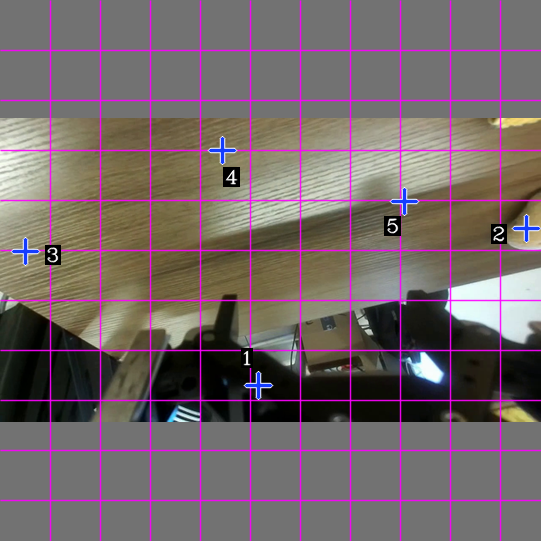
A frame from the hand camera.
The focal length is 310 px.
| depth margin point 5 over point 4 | 4.7 centimeters. |
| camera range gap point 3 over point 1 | 14.3 centimeters. |
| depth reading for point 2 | 25.3 centimeters. |
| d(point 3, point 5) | 28.0 centimeters. |
